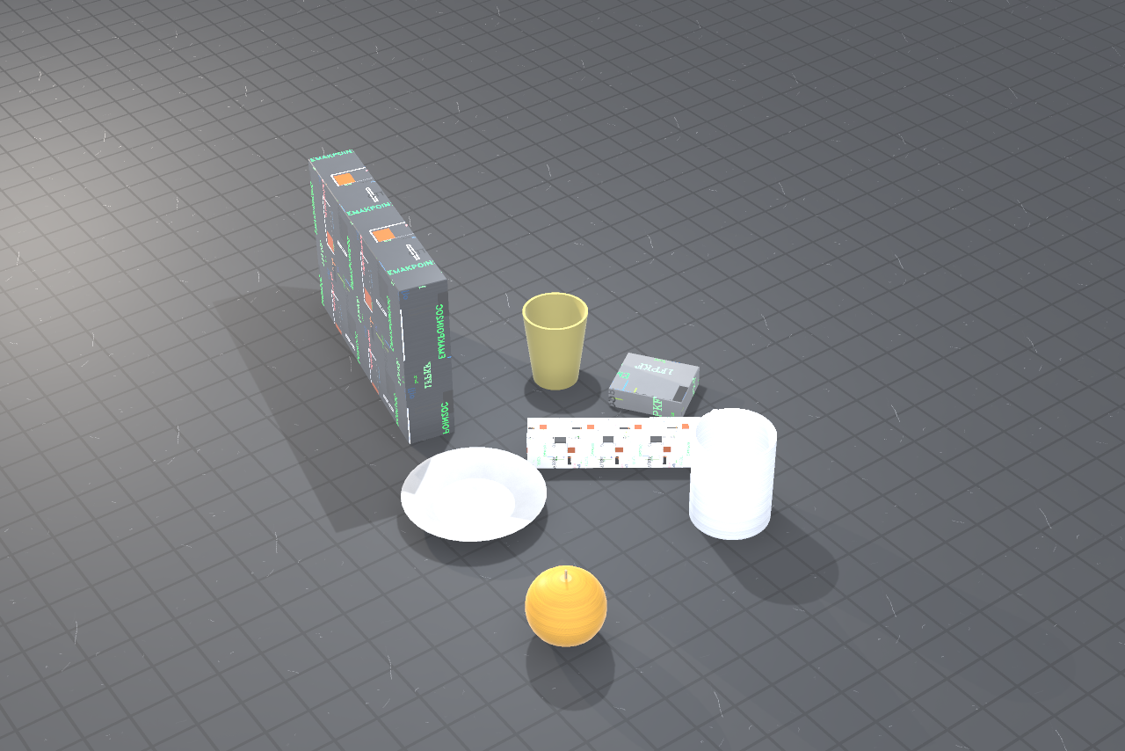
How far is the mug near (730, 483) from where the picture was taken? about 1.93 meters
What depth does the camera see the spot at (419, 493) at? about 2.02 meters
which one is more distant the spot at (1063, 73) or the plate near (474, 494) the spot at (1063, 73)
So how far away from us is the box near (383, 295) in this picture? about 2.05 meters
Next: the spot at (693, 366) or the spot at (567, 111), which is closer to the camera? the spot at (693, 366)
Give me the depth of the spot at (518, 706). about 1.79 meters
